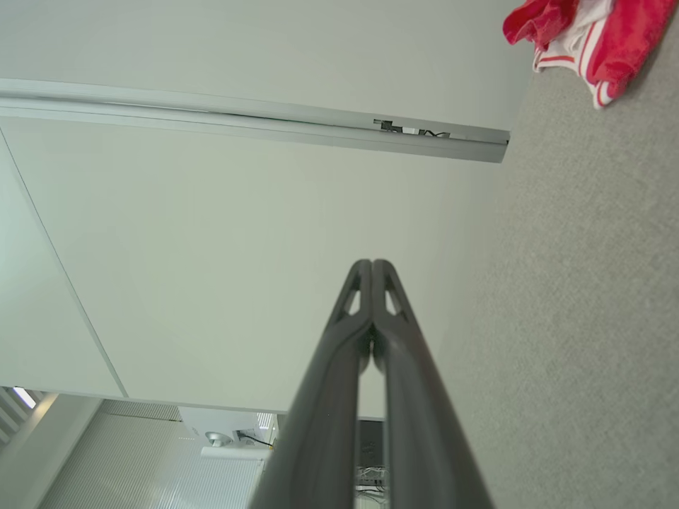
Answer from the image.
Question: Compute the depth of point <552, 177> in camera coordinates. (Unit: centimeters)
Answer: about 24.7 centimeters

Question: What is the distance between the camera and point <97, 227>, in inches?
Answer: about 33.3 inches

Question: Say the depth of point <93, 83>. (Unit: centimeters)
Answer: about 65.5 centimeters

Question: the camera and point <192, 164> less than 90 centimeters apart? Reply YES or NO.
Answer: YES

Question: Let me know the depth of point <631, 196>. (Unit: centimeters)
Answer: about 16.6 centimeters

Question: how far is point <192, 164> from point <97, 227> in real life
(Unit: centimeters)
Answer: about 30.8 centimeters

